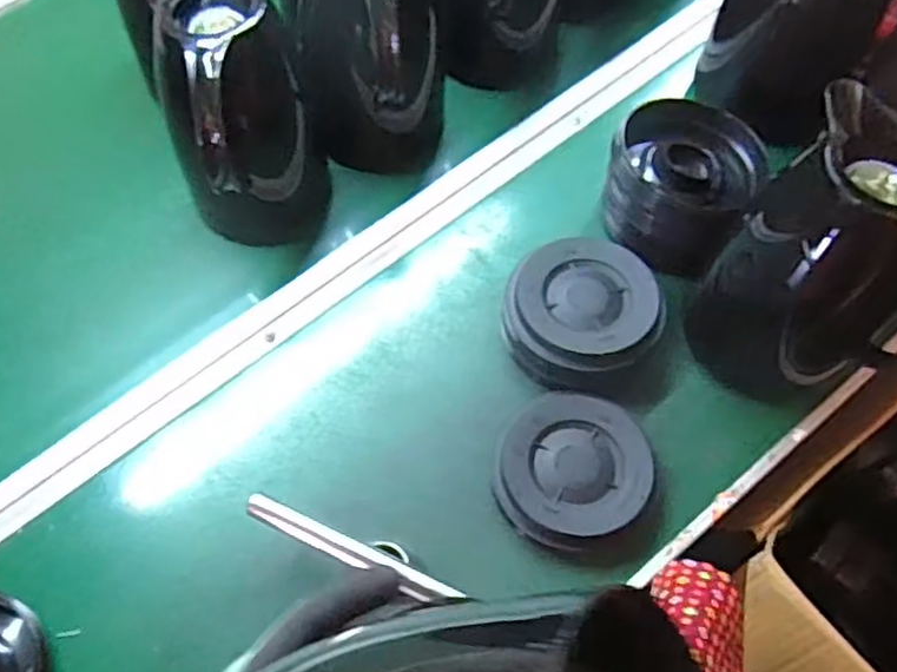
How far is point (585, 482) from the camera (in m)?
0.535
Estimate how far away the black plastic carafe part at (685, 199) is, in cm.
62.0
